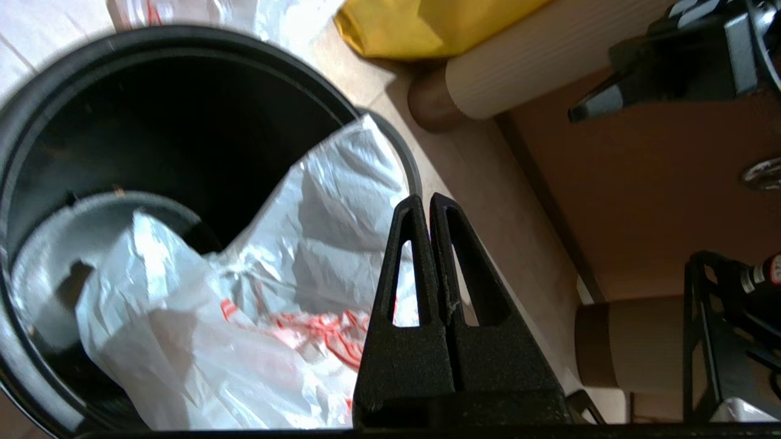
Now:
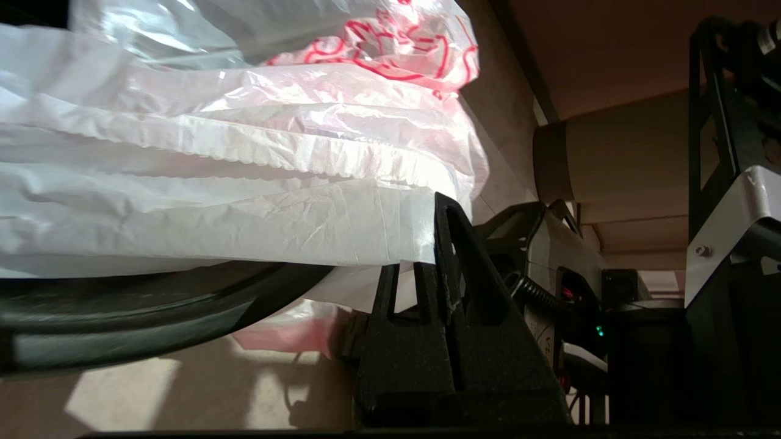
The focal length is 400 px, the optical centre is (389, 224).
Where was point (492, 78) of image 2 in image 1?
[533, 255]
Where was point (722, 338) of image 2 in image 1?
out of view
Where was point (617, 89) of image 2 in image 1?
[661, 281]
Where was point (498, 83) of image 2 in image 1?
[538, 260]
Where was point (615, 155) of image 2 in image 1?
[660, 347]
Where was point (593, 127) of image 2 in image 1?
[636, 315]
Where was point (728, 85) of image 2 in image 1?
[716, 314]
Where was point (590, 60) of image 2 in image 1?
[631, 252]
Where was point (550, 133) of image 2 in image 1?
[593, 314]
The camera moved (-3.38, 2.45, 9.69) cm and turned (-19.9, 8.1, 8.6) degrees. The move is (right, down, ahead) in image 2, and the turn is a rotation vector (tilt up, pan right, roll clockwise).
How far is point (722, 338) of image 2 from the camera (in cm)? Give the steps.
Match in image 1: out of view, so can't triangulate
Estimated depth ≈ 29.7 cm
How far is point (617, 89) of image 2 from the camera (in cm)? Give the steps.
Match in image 1: (661, 281)
Lens distortion: small
Corrected for the turn = (661, 281) rotated by (19.9, -8.1, -8.6) degrees = (586, 106)
Shift in x = 586 - 617 = -31 px
Pixels from centre = 586 - 389 = 197 px
Depth = (focal length · move right - pixels from centre · move ahead) / shift = (400 · (-3.38) - 197 · 9.69) / (-31) = (-1352 - 1908.93) / (-31) = -3260.93 / (-31) = 105.2 cm
